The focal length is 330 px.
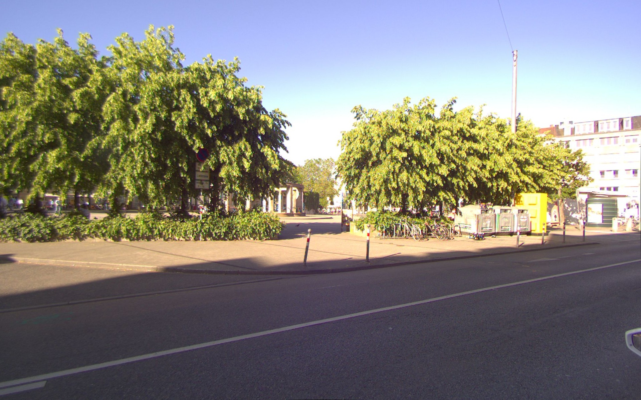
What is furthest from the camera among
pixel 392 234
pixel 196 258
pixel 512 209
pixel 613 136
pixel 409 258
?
pixel 613 136

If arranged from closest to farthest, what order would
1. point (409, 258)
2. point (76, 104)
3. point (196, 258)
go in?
point (196, 258) → point (409, 258) → point (76, 104)

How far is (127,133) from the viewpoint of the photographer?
11.1 metres

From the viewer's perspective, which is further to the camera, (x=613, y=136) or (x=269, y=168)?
(x=613, y=136)

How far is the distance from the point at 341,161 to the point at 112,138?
1042 cm

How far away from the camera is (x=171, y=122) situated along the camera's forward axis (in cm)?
1303

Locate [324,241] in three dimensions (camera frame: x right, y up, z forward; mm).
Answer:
(71, -1529, 13238)

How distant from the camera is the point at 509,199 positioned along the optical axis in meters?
20.2

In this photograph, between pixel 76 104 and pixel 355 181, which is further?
pixel 355 181

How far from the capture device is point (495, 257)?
423 inches

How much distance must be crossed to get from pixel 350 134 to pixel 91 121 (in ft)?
36.8

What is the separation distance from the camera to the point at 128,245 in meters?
11.0

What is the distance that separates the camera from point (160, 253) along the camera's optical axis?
9723 mm

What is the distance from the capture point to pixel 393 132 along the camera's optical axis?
1594 centimetres

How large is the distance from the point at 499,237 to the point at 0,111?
20.8 m

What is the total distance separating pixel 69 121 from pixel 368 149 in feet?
40.4

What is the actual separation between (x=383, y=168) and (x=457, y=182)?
17.1 feet

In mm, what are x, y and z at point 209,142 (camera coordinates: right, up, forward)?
(-4497, 2305, 13077)

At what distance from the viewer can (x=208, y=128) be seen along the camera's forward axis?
1240 cm

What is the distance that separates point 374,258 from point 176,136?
861 cm

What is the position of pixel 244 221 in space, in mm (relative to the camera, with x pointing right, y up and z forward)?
(-3307, -782, 13880)

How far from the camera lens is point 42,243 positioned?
36.2 feet

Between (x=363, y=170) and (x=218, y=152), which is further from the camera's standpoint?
(x=363, y=170)
